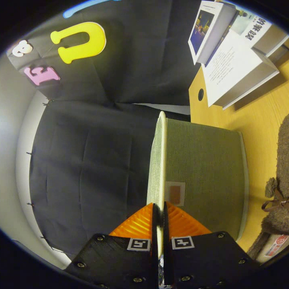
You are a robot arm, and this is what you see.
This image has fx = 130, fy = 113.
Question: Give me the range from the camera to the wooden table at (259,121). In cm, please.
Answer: 16.4 cm

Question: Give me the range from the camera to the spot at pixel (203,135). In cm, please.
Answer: 20.6 cm

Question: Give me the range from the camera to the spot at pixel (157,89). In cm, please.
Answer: 75.9 cm

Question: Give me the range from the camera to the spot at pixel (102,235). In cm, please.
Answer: 6.5 cm

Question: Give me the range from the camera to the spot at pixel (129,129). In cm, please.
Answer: 97.2 cm

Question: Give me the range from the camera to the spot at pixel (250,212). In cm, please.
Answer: 14.8 cm

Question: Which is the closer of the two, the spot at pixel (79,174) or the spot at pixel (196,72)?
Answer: the spot at pixel (196,72)

